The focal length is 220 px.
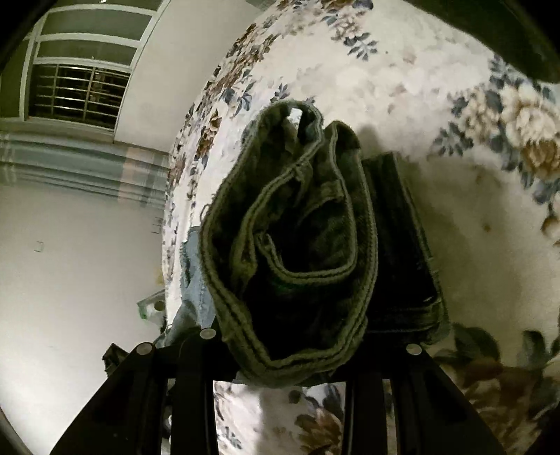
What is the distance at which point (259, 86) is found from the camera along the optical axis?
36.6 centimetres

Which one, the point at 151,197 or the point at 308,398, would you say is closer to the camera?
the point at 308,398

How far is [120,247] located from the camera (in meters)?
1.531

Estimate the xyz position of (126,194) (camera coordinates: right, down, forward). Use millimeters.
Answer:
(-1299, -365, 1470)

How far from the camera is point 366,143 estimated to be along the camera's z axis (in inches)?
7.30

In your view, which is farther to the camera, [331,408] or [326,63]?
[326,63]

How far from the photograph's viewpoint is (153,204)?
5.526 ft

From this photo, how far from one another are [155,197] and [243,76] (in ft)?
5.006

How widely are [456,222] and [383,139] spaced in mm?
104

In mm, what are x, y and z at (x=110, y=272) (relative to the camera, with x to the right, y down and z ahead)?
(-1422, 301, 1388)

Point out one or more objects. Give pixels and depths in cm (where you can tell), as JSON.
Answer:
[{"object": "barred window", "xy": [81, 91]}, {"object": "bed", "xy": [403, 88], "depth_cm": 15.6}, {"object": "jeans", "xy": [291, 238]}]

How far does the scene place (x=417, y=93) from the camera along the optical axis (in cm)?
14.5

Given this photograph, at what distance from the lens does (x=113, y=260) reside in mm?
1443

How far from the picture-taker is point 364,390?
4.8cm

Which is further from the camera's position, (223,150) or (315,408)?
(223,150)

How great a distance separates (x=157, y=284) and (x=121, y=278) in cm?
33.8

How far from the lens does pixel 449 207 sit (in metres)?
0.122

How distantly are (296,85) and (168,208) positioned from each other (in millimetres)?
751
